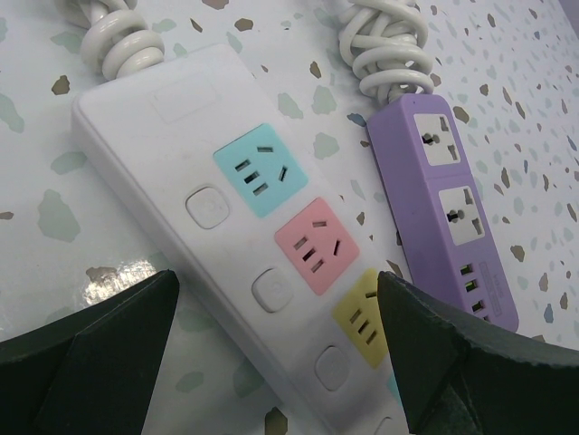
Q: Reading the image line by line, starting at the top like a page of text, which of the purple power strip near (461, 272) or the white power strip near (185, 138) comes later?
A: The purple power strip
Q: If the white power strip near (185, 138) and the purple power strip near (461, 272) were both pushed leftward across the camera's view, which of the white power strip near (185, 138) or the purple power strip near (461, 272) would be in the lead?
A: The white power strip
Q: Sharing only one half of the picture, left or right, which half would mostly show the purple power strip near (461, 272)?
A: Right
